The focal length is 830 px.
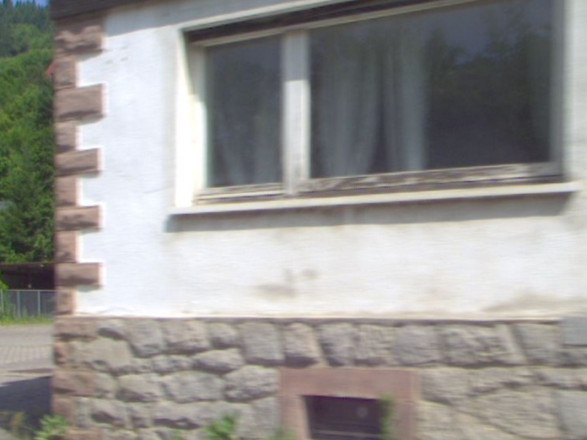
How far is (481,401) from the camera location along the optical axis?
5147 millimetres

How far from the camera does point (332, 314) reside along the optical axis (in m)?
5.83

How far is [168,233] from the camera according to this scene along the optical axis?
661 cm

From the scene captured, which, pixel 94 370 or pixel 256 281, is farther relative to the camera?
pixel 94 370

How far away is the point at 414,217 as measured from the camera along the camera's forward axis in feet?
18.2

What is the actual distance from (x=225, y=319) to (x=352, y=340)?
1087mm

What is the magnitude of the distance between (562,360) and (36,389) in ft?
30.0

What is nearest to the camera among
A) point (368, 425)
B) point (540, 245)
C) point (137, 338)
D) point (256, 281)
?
point (540, 245)

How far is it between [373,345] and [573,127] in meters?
1.85

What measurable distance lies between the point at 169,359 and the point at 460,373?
239 centimetres

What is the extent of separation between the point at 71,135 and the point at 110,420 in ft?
7.57

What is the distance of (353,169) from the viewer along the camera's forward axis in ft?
20.7

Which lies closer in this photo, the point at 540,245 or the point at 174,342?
the point at 540,245

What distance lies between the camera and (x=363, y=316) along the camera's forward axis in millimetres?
5706

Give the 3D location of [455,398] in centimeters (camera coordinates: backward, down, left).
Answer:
(-521, 110, -105)

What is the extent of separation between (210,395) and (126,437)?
88cm

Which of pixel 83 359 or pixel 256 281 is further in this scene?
pixel 83 359

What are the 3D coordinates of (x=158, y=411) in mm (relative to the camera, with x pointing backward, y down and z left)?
(-6444, 1449, 1059)

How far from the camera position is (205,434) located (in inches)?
244

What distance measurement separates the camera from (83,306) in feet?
22.9

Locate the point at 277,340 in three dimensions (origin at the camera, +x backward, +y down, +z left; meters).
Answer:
(-5.95, 0.83, 0.12)

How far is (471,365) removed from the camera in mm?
5212

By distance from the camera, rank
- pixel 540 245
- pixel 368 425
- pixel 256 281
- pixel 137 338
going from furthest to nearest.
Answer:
pixel 137 338 → pixel 256 281 → pixel 368 425 → pixel 540 245
